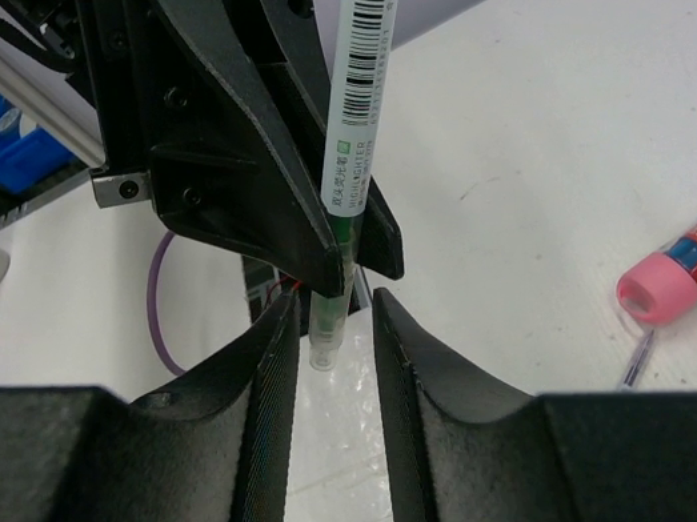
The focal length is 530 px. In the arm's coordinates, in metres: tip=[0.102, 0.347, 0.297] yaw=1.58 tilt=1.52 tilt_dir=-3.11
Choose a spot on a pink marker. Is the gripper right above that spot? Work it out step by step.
Pink marker: at (664, 285)
Going straight down, the gripper lands at: (336, 286)
Error right in the image ≈ 0.124 m
Error up in the image ≈ 0.098 m
Image right, in the arm's axes = (cos(yaw), sin(yaw)) = (cos(1.58), sin(1.58)) = (-0.009, 1.000)
Image up, in the arm's axes = (-sin(yaw), cos(yaw)) = (-1.000, -0.009)
Move = error right × image right + error up × image up = 0.124 × (-0.009, 1.000) + 0.098 × (-1.000, -0.009) = (-0.099, 0.123) m
Target = tip + move = (0.102, 0.347) + (-0.099, 0.123) = (0.003, 0.470) m
Distance to move = √((-0.099)² + 0.123²) = 0.158 m
Lined up (within 0.02 m)? 0.158 ≥ 0.02, so no
